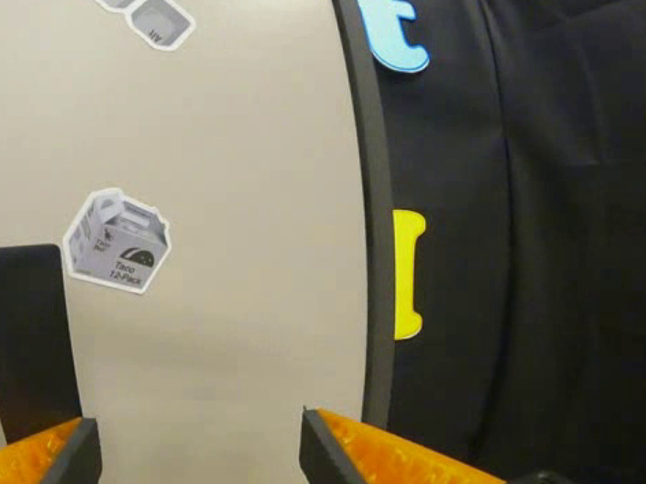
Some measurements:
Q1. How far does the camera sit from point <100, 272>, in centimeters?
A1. Approximately 24.6cm.

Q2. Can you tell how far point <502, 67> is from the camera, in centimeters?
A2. Roughly 112.2cm from the viewpoint.

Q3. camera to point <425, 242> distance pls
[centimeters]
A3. I'd estimate 105.5cm.

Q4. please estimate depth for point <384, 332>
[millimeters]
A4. Roughly 308mm.

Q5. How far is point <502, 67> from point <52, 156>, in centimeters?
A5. My estimate is 124.5cm.

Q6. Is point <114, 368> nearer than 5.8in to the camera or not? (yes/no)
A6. No

